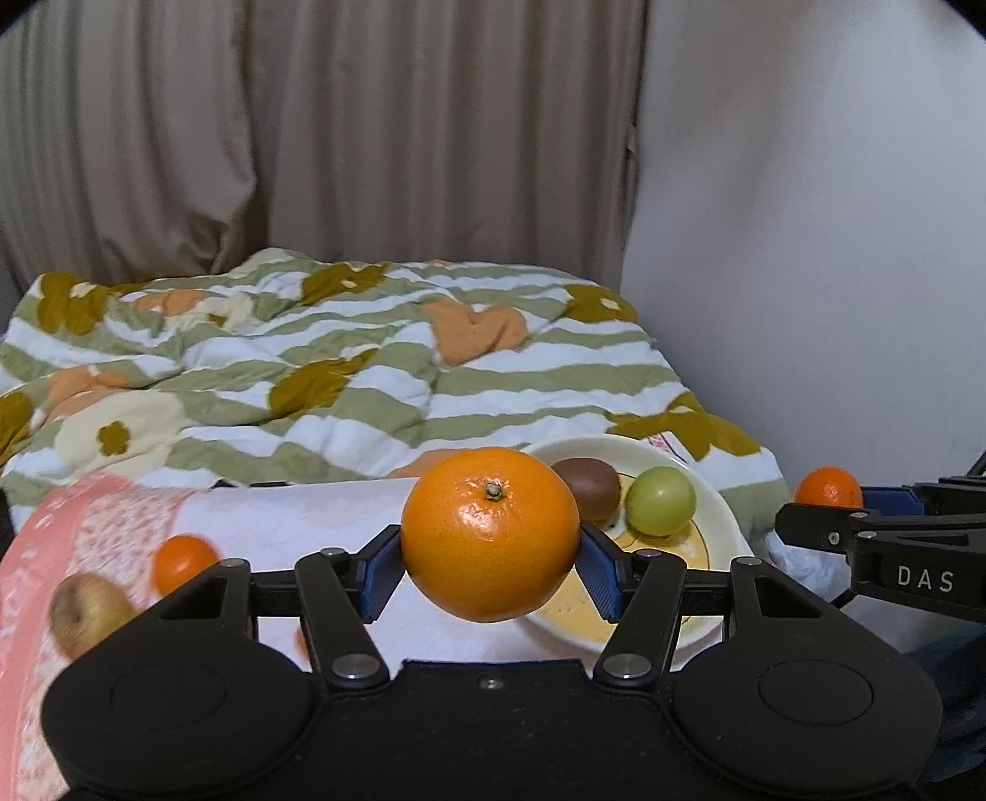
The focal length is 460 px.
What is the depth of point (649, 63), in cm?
92.4
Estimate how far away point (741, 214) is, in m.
0.782
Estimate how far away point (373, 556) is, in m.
0.116
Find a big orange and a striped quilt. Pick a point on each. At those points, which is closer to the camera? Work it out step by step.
Big orange: pixel (491, 521), depth: about 11.9 cm
Striped quilt: pixel (293, 368), depth: about 77.4 cm
Compare the depths: 11.9 < 77.4
Closer: big orange
